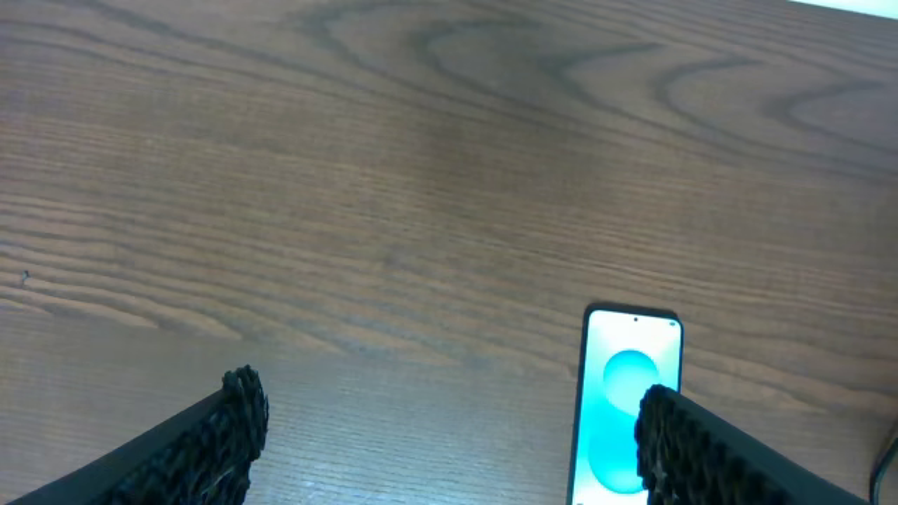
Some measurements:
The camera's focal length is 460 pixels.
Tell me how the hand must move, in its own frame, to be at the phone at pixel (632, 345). right 0.136 m, down 0.142 m, forward 0.207 m
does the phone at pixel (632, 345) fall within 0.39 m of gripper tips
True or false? true
